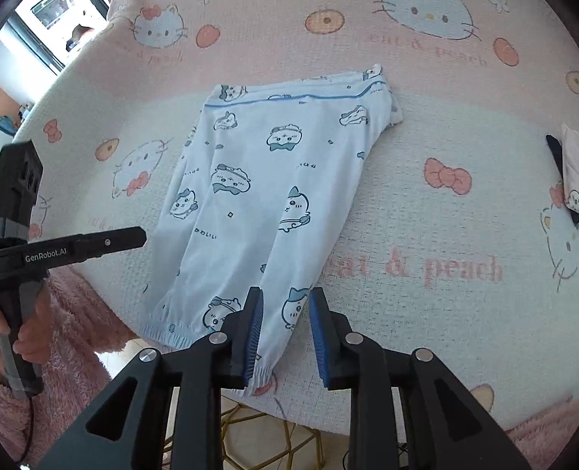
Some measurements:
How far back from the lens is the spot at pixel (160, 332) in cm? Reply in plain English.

From the look of it, the spot at pixel (160, 332) is 19.2 cm from the camera.

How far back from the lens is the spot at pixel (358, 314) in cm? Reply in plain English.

From the look of it, the spot at pixel (358, 314) is 17.1 cm from the camera.

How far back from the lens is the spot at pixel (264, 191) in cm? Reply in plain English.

From the look of it, the spot at pixel (264, 191) is 21.4 cm from the camera.

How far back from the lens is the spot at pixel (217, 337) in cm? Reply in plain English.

From the look of it, the spot at pixel (217, 337) is 7.6 cm from the camera.

